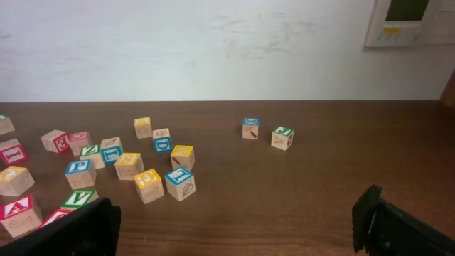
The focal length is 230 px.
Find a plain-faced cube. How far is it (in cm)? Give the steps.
Location: (180, 184)
Opposite edges: (168, 191), (193, 174)
Size in pixels = √((193 − 168)² + (191 − 174)²) = 30 px
Physical size ≈ 4.1 cm
Depth = focal length × physical size / size in pixels = 230 × 4.1 / 30 = 31.4 cm
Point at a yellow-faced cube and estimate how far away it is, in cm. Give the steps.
Location: (149, 182)
Opposite edges: (144, 172), (154, 199)
Size in pixels = √((154 − 144)² + (199 − 172)²) = 29 px
Physical size ≈ 4.1 cm
Depth = focal length × physical size / size in pixels = 230 × 4.1 / 29 = 32.5 cm
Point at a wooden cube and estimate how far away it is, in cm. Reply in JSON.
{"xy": [21, 220], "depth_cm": 27.5}
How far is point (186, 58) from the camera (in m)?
0.580
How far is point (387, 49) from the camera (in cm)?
56.1
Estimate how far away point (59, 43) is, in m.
0.564
